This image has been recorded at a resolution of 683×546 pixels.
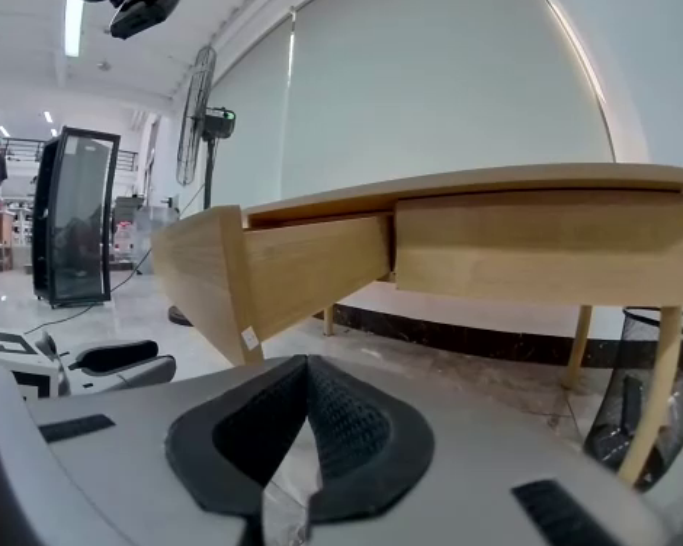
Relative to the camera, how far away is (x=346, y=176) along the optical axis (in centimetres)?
112.3

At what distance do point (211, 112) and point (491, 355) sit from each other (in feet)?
5.278

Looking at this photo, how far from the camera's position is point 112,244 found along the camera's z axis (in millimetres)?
2060

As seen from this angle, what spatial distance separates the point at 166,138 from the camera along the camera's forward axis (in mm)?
2717

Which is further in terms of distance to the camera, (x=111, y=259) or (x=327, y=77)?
(x=111, y=259)

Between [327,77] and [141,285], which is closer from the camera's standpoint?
[327,77]

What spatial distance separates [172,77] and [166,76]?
9.5 cm

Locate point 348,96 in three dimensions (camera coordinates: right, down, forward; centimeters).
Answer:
(7.0, -102.6, 104.2)

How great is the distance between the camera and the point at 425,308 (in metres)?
0.774

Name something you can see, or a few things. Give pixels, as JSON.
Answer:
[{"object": "desk", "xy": [567, 249]}]

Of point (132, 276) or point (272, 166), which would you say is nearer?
point (272, 166)

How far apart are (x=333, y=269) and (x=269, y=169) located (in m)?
1.564

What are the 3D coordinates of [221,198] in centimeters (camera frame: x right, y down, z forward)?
(-120.3, -74.5, 190.2)

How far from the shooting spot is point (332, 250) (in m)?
0.205

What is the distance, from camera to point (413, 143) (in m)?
0.907

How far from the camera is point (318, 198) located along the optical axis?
307mm

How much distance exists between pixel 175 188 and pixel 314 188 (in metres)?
2.574

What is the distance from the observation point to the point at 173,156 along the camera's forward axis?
8.037ft
